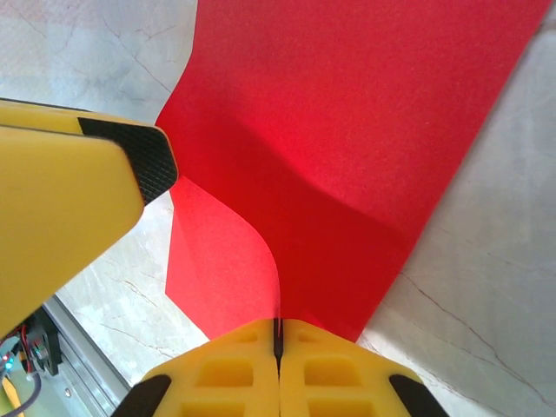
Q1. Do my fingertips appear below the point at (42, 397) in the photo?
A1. No.

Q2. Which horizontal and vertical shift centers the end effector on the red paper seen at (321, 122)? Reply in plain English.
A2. Slide 0 inches right and 2 inches up.

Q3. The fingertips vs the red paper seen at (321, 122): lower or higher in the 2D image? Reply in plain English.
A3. In the 2D image, the fingertips appear lower than the red paper seen at (321, 122).

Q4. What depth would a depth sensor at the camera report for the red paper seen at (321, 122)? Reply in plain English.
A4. I'd estimate 4 inches.

